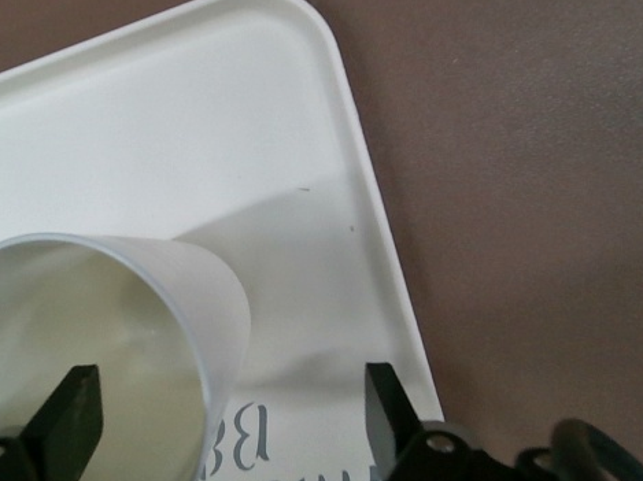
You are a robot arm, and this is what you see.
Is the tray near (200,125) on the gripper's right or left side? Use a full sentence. The tray near (200,125) lies to the gripper's left.
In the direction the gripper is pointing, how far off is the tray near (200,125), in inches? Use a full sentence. The approach-axis offset between the TCP and the tray near (200,125) is 1.8 inches.
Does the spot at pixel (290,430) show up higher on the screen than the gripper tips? No.
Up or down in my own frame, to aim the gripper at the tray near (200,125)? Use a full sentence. In the gripper's own frame, pointing straight at the tray near (200,125) requires the gripper to move up.
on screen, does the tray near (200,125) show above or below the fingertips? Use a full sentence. The tray near (200,125) appears above the fingertips in the image.
